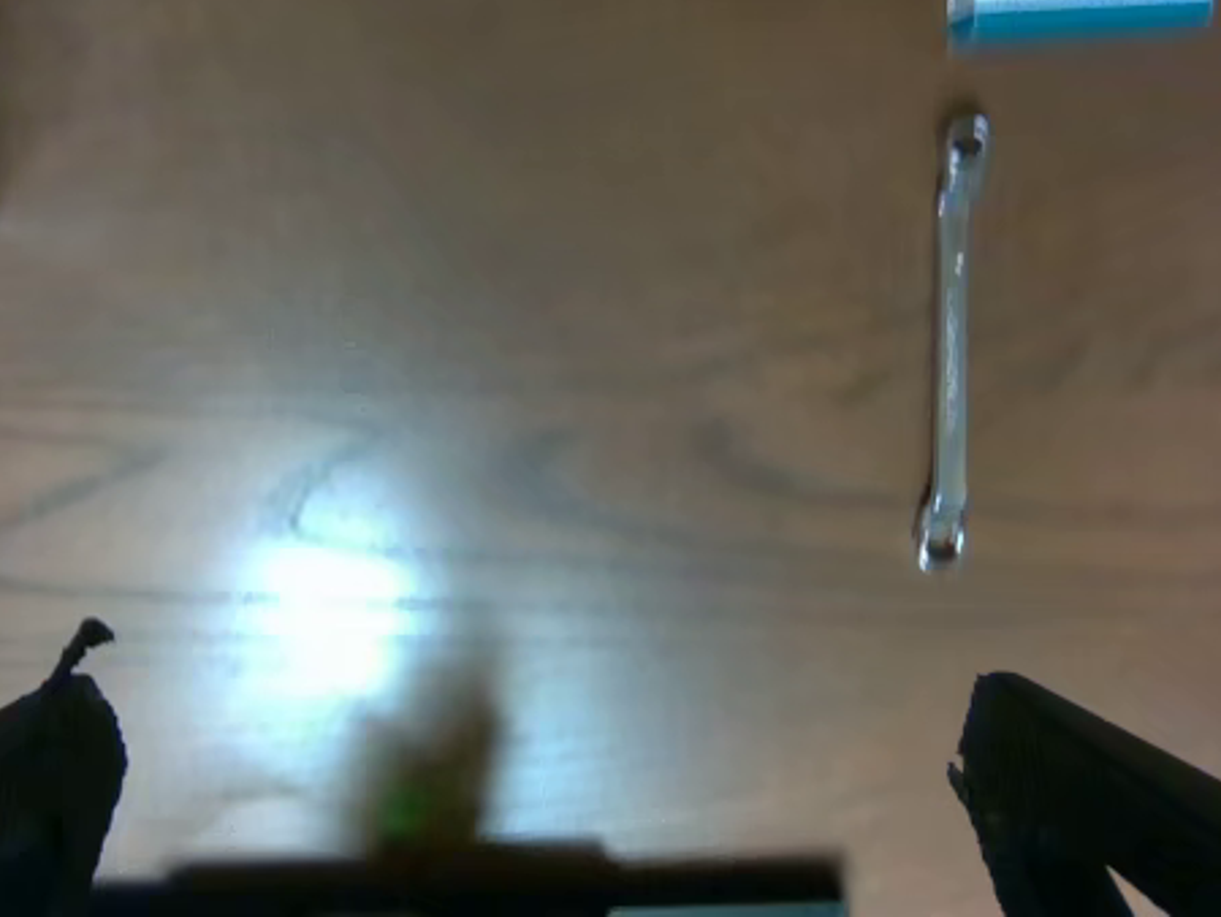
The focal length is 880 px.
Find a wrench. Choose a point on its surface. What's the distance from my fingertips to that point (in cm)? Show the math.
Where the fingertips would meet: pixel (530, 747), depth ≈ 9.5 cm
Wrench: pixel (940, 527), depth ≈ 33.7 cm
Forward = object depth - fingertip depth = 33.7 - 9.5 = 24.2 cm
Right of the fingertips ≈ 15.7 cm
Down from the fingertips ≈ 0.5 cm
Straight-line distance = sqrt(forward^2 + right^2 + down^2) = sqrt(24.2^2 + 15.7^2 + 0.5^2) = 28.9 cm
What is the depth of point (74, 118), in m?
0.317
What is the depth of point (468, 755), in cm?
37.4
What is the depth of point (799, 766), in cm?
37.0
